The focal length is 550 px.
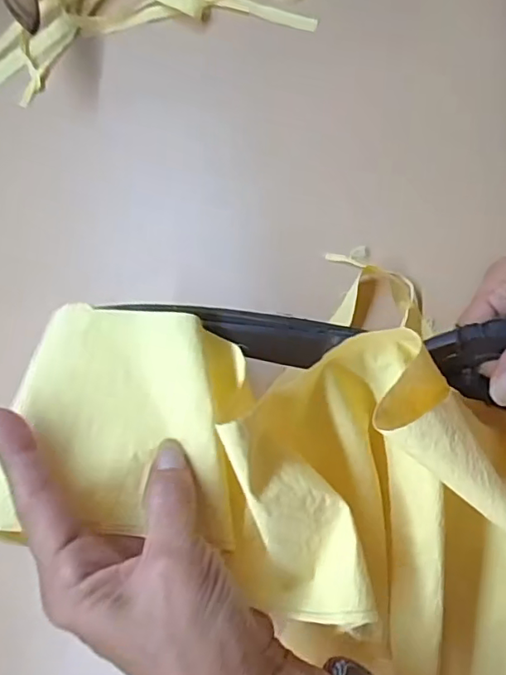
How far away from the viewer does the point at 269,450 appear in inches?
8.46

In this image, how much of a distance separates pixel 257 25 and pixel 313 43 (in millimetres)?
40

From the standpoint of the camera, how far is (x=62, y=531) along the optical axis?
0.207 meters

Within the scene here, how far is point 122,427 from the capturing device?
0.773ft

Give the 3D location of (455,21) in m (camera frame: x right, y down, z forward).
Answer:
(0.137, -0.209, 0.354)

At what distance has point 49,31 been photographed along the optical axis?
1.343ft

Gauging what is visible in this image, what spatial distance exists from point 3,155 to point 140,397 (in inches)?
9.57

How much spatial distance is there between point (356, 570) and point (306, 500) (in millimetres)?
34

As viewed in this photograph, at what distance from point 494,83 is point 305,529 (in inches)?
12.28

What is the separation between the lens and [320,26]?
0.368 m

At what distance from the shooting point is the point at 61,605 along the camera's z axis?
197 mm

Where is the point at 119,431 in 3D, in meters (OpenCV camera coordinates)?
(-0.051, 0.040, 0.235)

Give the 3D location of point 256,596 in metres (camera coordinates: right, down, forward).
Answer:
(0.003, 0.105, 0.218)

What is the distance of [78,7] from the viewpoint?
0.409m

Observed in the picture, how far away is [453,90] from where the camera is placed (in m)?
0.359

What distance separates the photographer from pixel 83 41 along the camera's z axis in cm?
40.3

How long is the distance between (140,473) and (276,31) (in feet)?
0.992
